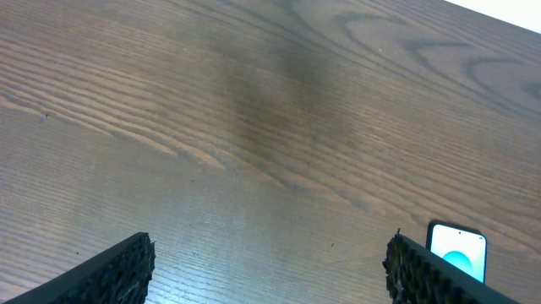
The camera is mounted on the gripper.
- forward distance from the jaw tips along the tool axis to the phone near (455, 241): 19cm
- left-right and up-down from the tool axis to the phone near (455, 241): right 23cm / down 18cm
